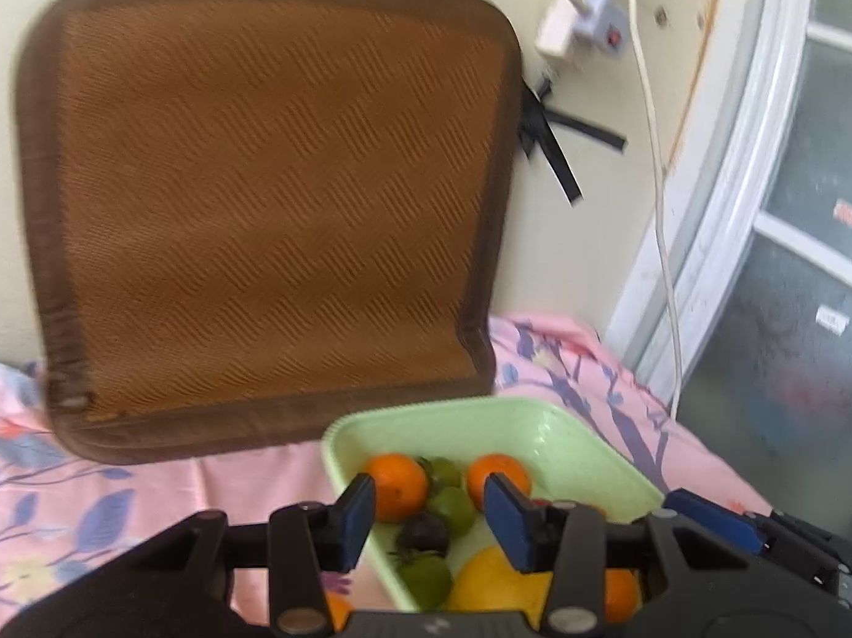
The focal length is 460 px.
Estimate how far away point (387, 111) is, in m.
0.29
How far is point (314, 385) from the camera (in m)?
0.34
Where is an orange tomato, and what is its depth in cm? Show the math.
Position in the image: (399, 477)
Endpoints: (391, 453), (406, 518)
Span in pixels = √((406 - 391)² + (518 - 453)²) = 67 px
Physical span ≈ 3.6 cm
Depth = focal length × physical span / span in pixels = 460 × 3.6 / 67 = 24.7 cm
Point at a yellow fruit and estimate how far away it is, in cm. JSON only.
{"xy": [488, 582], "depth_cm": 17.2}
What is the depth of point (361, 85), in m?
0.27
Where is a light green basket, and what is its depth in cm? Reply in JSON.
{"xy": [563, 455], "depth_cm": 30.0}
